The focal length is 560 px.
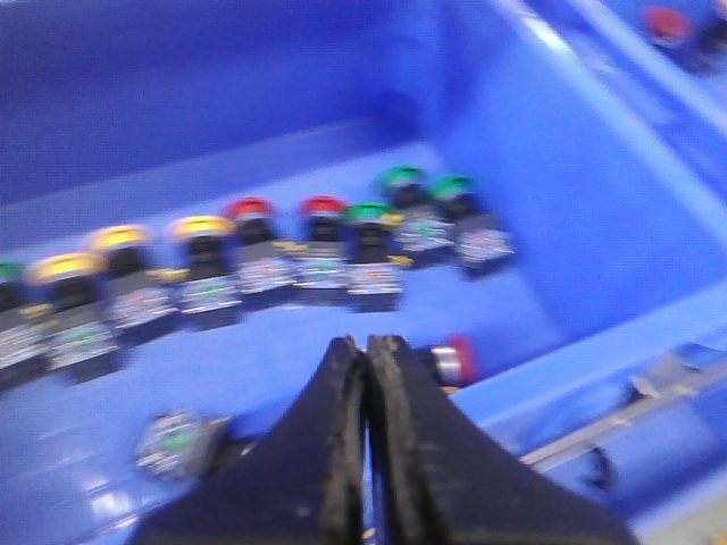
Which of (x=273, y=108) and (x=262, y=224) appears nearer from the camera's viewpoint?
(x=262, y=224)

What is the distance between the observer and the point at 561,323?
0.383 metres

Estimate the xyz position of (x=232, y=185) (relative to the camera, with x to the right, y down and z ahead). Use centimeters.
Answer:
(-10.5, -5.1, 44.5)

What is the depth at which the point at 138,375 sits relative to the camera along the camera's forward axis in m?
0.361

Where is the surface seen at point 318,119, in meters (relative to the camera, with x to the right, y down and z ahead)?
(-0.039, -0.110, 0.474)

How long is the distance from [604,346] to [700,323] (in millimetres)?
47

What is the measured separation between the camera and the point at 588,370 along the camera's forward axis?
22.6cm

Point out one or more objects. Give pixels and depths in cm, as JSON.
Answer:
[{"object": "green button", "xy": [176, 441], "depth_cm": 32.0}]

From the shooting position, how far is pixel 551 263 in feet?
1.262

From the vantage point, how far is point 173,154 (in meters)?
0.441

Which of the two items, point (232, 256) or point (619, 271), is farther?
point (232, 256)

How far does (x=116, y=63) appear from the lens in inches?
14.25

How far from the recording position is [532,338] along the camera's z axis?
1.238ft

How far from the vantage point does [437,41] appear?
0.428 metres

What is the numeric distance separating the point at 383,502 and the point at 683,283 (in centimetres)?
24.8

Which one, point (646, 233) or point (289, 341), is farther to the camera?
point (289, 341)

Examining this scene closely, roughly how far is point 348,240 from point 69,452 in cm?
21.5

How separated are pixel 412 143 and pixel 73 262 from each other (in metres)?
0.279
